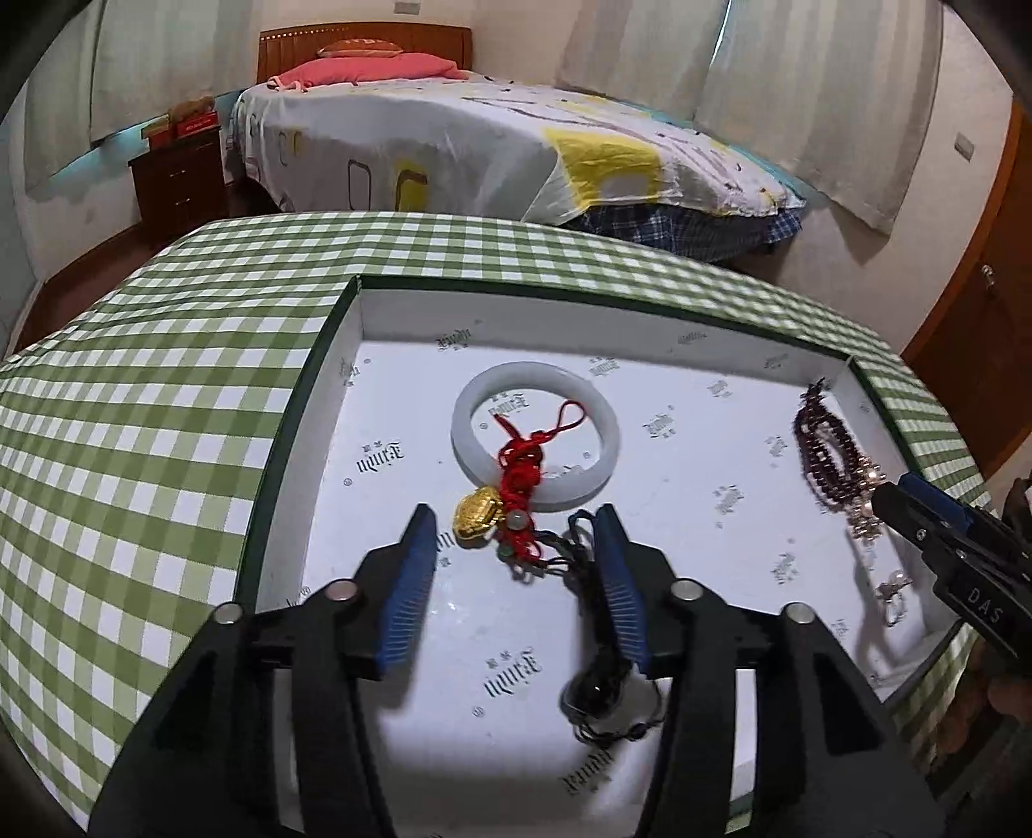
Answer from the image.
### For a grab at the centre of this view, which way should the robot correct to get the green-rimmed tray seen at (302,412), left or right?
left

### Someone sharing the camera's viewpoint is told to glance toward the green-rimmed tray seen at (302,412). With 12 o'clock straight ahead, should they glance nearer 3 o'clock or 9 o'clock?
9 o'clock

